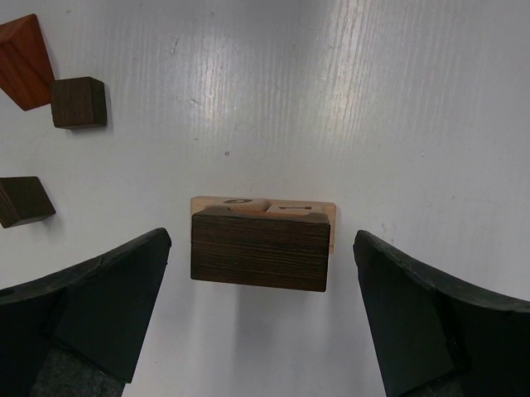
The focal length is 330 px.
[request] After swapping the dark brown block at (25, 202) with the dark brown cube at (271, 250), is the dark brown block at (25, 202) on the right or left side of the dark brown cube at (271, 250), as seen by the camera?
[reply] Right.
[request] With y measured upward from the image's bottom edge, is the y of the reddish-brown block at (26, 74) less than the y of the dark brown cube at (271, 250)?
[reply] No.
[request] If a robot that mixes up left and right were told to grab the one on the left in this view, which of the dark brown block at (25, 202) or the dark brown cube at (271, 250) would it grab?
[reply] The dark brown cube.
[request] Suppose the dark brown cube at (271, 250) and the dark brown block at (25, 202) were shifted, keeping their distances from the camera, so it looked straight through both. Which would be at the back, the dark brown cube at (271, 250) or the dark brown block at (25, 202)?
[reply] The dark brown block.
